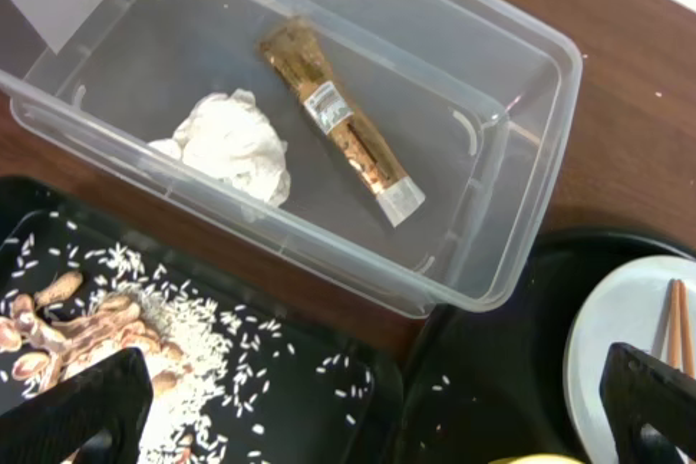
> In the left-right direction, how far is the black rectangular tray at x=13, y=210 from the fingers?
Should be 22.5 centimeters to the left.
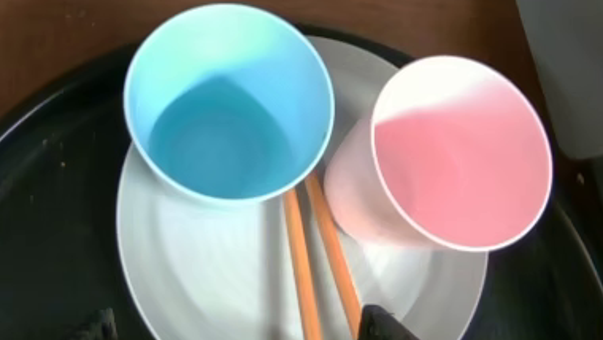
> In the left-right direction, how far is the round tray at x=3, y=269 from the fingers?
Should be 11.1 centimeters to the left.
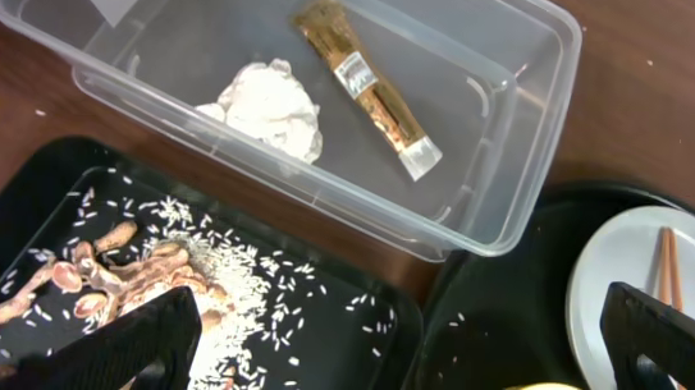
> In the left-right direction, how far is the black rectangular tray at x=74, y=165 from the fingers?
Should be 22.5 centimeters to the left.
